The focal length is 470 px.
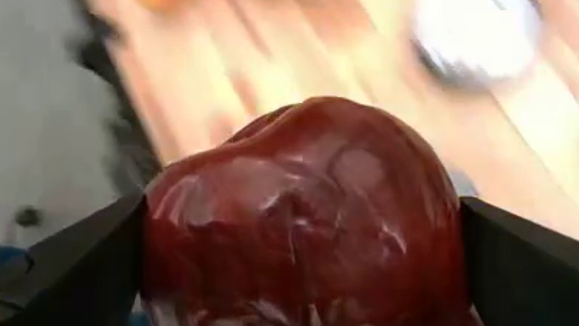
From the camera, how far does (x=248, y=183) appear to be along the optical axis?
0.296 feet

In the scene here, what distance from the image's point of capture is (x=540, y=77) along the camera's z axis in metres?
0.359

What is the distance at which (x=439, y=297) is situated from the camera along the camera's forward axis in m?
0.094

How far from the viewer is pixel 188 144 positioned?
1.437 feet

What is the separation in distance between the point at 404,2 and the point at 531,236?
0.346 metres

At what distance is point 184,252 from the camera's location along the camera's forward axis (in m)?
0.092

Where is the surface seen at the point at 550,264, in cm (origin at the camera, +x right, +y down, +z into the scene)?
(4.1, 1.6, 7.8)

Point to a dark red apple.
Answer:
[298, 239]

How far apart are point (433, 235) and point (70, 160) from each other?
156.8 centimetres

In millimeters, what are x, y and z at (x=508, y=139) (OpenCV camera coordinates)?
(163, -18, 362)

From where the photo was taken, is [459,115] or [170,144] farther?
[170,144]

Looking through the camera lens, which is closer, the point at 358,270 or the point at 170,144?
the point at 358,270

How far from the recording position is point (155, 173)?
0.415 metres

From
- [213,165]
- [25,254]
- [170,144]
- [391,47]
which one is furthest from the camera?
[170,144]

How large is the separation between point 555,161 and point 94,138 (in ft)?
4.506

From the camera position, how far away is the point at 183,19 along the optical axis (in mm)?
454

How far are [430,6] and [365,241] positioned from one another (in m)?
0.325

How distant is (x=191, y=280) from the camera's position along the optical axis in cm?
9.2
